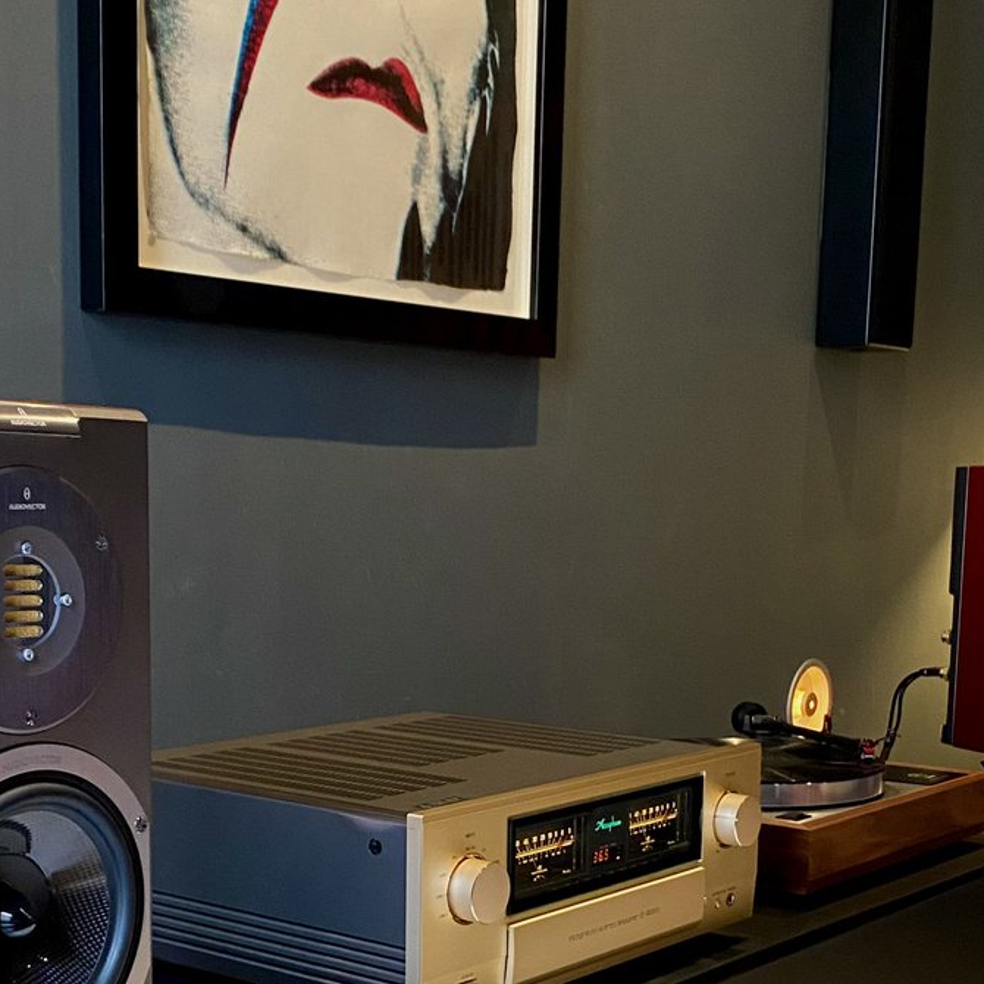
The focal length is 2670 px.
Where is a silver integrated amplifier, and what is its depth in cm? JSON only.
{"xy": [442, 855], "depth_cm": 190.4}
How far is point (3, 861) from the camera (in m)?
1.640
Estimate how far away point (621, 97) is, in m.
2.818
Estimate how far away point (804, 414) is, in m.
3.215
